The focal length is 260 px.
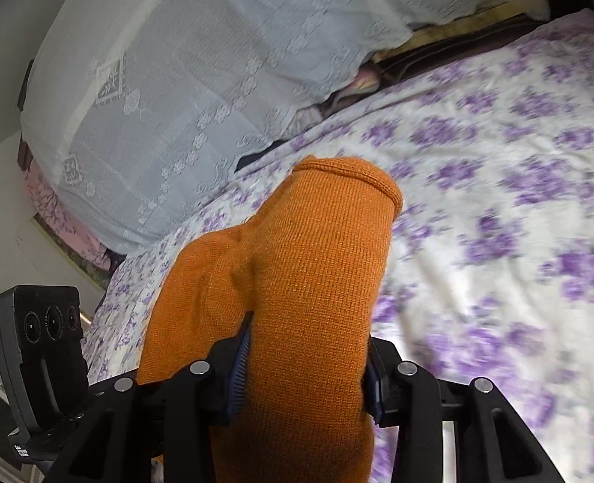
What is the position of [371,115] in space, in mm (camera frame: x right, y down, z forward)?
(117, -203, 375)

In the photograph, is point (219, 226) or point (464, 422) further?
point (219, 226)

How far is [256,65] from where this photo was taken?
0.525 metres

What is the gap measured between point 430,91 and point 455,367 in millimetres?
377

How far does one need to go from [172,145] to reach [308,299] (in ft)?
2.614

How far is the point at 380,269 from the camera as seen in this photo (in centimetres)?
10.3

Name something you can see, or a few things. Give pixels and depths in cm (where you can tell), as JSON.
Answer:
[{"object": "white lace cover", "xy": [217, 67]}, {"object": "flowered sheet", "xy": [517, 217], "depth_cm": 13.8}, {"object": "ribbed cuff", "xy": [347, 171], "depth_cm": 12.1}]

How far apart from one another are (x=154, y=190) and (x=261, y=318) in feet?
2.950

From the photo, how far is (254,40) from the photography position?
0.477 metres

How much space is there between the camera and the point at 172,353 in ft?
0.431

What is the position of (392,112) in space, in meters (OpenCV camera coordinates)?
(0.141, -0.195, 0.345)

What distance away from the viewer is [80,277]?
136.5 centimetres

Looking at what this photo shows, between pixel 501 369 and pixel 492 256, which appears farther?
pixel 492 256

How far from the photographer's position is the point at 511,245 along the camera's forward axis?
0.129 m

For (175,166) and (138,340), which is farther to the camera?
(175,166)

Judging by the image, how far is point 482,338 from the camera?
105 mm

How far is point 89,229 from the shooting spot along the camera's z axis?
1.009m

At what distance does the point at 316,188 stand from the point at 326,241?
0.030m
